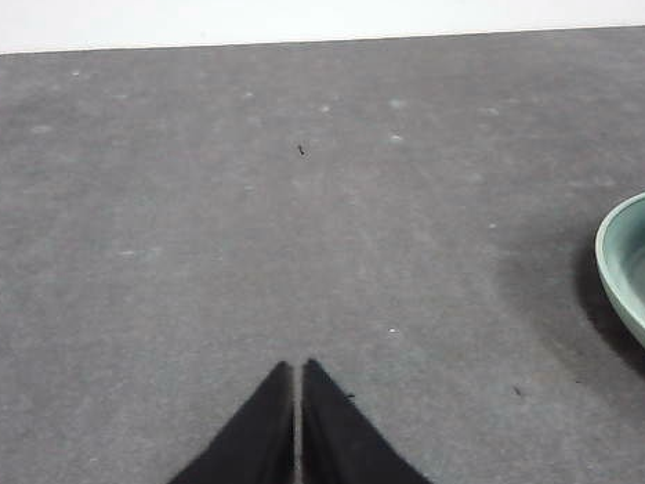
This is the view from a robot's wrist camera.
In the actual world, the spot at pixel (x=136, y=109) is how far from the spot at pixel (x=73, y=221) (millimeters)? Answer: ~182 millimeters
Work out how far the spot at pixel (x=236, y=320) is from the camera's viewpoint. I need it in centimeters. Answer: ~31.3 centimeters
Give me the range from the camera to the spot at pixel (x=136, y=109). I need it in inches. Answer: ~21.2 inches
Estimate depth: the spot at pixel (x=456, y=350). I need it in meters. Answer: ~0.297 meters
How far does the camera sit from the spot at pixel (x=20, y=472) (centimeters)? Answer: ~24.1 centimeters
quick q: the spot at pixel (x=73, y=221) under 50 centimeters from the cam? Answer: yes
